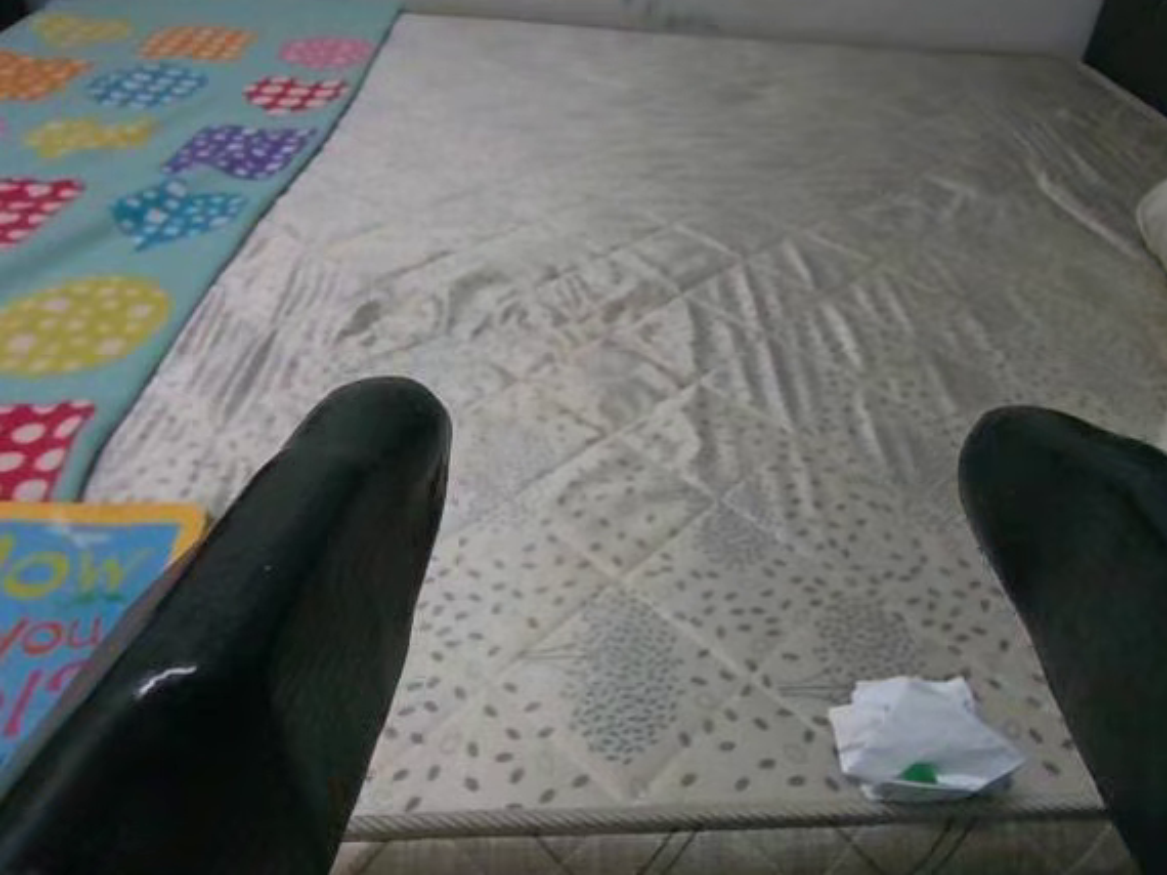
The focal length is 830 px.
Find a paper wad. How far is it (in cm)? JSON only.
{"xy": [922, 734], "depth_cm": 43.5}
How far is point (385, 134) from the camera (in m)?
1.050
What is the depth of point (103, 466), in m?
0.575
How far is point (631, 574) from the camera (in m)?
0.539
